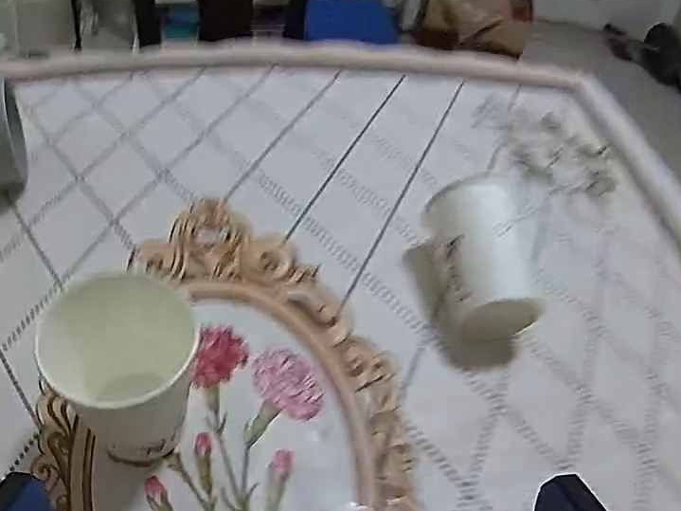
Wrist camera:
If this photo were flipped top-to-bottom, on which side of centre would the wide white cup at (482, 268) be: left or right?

right

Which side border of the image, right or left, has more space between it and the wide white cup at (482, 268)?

left

